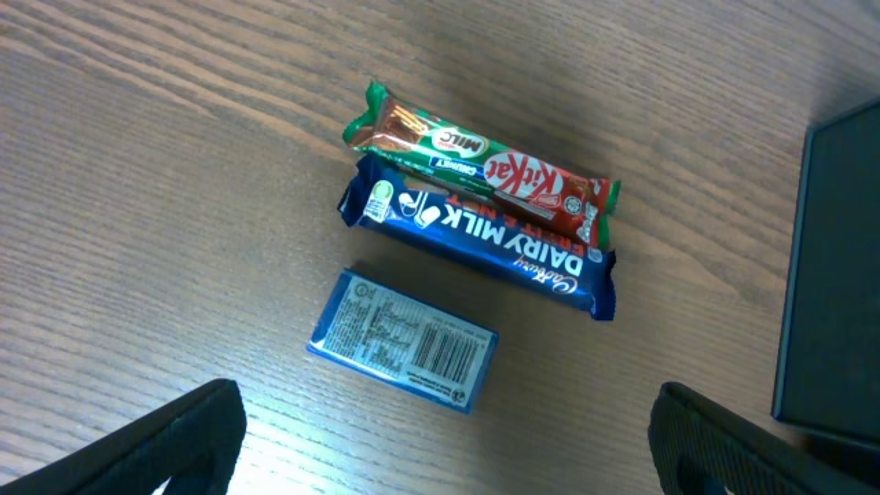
Input: If you scatter-plot the objects' pixel coordinates on matplotlib's default y-up axes without inverting them, which of the blue wrapper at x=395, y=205 or the blue packet at x=382, y=334 is plotted higher?
[A] the blue packet
[B] the blue wrapper
Output: A
Input: Scanning upward from the bottom edge of the image, which of the blue packet at x=382, y=334 or the blue wrapper do you hit last?
[A] the blue wrapper
[B] the blue packet
Output: A
